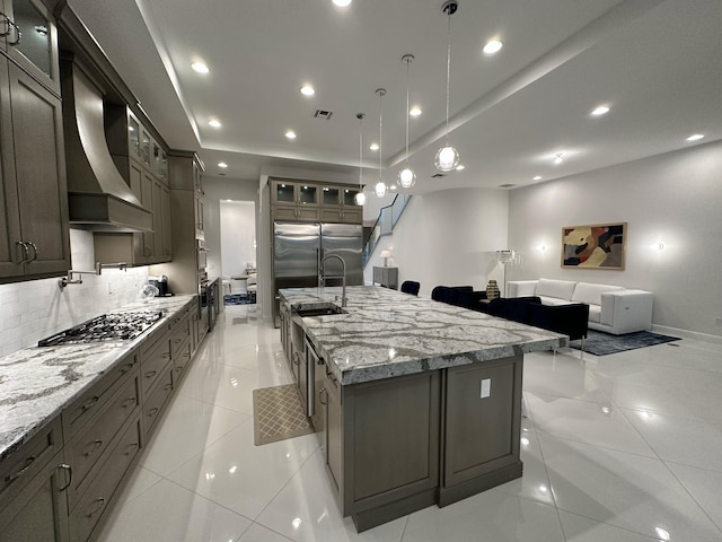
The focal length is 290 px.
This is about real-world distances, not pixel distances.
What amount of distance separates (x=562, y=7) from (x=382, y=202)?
945 cm

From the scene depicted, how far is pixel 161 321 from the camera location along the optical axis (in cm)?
256

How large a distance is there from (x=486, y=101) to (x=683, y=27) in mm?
1542

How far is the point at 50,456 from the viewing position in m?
1.11

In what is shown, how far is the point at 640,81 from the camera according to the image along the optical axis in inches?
112

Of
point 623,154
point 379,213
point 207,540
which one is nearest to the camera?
point 207,540

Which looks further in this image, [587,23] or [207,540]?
[587,23]

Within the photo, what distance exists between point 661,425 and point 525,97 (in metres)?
3.35

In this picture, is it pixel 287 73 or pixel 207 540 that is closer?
pixel 207 540

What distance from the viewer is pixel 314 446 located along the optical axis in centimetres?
225

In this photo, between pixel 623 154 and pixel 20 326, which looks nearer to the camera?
pixel 20 326

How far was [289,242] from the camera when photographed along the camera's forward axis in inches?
215

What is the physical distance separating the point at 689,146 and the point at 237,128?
7212mm

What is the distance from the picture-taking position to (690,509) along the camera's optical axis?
5.50ft

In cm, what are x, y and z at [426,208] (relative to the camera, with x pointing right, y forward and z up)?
(192, 842, 183)

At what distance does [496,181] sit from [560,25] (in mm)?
4901

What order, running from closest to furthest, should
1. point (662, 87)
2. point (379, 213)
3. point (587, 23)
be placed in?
point (587, 23)
point (662, 87)
point (379, 213)

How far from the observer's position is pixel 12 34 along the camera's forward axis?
4.41 feet

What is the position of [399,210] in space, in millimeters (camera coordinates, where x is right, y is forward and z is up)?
(1335, 9906, 2070)

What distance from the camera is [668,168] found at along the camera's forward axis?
5.01m

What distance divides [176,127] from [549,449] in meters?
5.24

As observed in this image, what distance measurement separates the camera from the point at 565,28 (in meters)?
2.38

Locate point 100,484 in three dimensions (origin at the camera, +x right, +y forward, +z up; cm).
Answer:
(-135, 150, -111)
